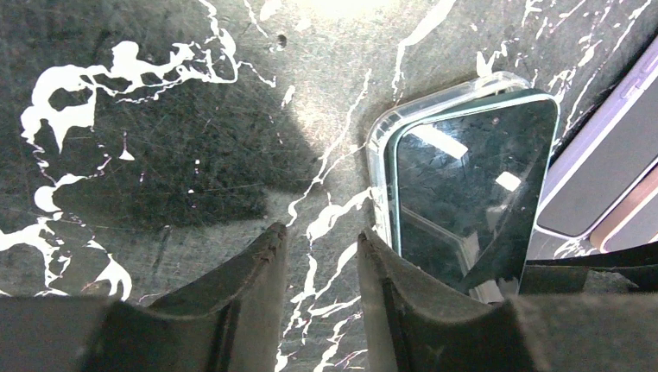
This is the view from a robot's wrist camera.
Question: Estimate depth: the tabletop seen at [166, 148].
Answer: 12.3 cm

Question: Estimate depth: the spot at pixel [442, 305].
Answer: 7.1 cm

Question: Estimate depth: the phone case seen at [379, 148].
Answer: 14.9 cm

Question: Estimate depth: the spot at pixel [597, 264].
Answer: 20.4 cm

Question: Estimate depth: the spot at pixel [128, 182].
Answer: 12.5 cm

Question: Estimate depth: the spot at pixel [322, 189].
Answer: 15.9 cm

